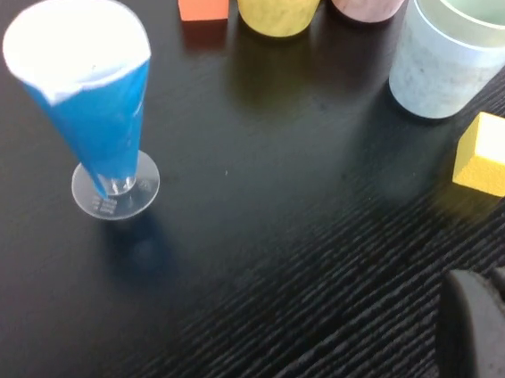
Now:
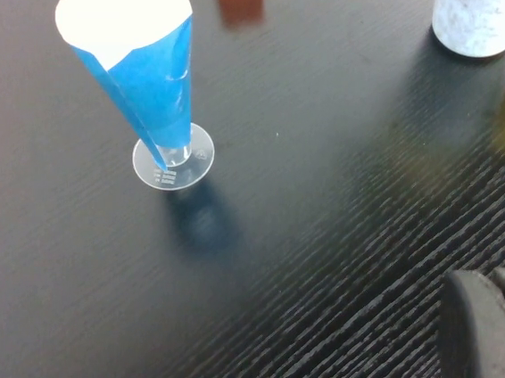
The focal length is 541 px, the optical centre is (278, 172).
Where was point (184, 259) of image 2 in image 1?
[114, 296]
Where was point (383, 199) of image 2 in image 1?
[324, 250]
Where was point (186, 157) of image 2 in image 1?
[128, 187]
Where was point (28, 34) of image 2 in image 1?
out of view
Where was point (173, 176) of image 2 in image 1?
[113, 205]
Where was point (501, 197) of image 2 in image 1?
[437, 260]
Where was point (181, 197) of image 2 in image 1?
[120, 228]
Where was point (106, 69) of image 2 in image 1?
[53, 104]
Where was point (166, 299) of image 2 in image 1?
[90, 337]
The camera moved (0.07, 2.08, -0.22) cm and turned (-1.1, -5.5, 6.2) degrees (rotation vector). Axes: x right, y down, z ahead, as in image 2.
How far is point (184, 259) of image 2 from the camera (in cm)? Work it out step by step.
Same point in image 1: (114, 296)
Lens distortion: small
Corrected for the turn = (114, 296) rotated by (1.1, 5.5, -6.2) degrees = (183, 296)
Shift in y = 296 - 259 = 37 px
Pixels from centre = 296 - 172 = 124 px
Depth = (focal length * move down - pixels from centre * move ahead) / shift = (541 * 2.08 - 124 * (-0.22)) / 37 = (1125.28 - (-27.28)) / 37 = 1152.56 / 37 = 31.2 cm
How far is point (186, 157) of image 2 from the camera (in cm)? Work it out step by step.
Same point in image 1: (128, 187)
Lens distortion: small
Corrected for the turn = (128, 187) rotated by (1.1, 5.5, -6.2) degrees = (184, 189)
Shift in y = 189 - 157 = 32 px
Pixels from centre = 189 - 172 = 17 px
Depth = (focal length * move down - pixels from centre * move ahead) / shift = (541 * 2.08 - 17 * (-0.22)) / 32 = (1125.28 - (-3.74)) / 32 = 1129.02 / 32 = 35.3 cm
